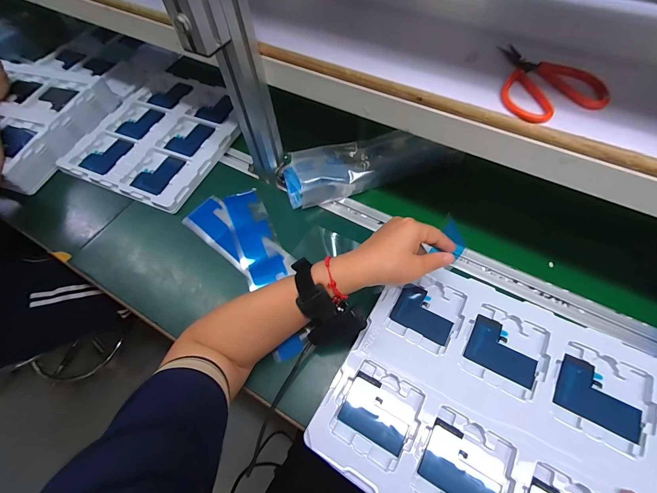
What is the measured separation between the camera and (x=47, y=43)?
83.6 centimetres

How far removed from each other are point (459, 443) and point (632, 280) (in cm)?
58.5

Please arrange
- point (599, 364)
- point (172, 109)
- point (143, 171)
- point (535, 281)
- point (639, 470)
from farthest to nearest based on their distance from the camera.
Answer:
point (172, 109) > point (143, 171) > point (535, 281) > point (599, 364) > point (639, 470)

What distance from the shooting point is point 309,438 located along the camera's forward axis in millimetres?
351

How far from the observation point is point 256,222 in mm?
521

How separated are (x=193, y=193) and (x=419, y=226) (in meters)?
0.417

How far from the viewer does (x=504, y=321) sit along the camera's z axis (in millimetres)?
399

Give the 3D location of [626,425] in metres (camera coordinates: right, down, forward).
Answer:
(0.314, 0.188, 0.330)

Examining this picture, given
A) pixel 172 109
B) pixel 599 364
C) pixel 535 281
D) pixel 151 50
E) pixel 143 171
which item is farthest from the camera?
pixel 151 50

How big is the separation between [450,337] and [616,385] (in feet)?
0.583

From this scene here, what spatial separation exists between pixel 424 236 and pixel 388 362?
164 millimetres

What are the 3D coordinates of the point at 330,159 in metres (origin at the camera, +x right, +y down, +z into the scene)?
(0.004, -0.153, 0.546)

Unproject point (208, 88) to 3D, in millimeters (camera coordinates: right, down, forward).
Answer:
(-267, -351, 696)

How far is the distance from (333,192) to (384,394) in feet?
1.054

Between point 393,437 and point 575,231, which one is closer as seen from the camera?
point 393,437

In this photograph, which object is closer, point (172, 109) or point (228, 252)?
point (228, 252)

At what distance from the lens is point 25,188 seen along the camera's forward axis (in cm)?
57.8

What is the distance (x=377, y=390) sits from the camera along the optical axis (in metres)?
0.377

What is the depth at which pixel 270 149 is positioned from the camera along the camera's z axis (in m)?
0.511

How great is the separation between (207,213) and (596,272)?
2.669 ft

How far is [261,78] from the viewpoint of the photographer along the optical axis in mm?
422

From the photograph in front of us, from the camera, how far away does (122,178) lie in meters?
0.570

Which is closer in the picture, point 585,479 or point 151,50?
point 585,479
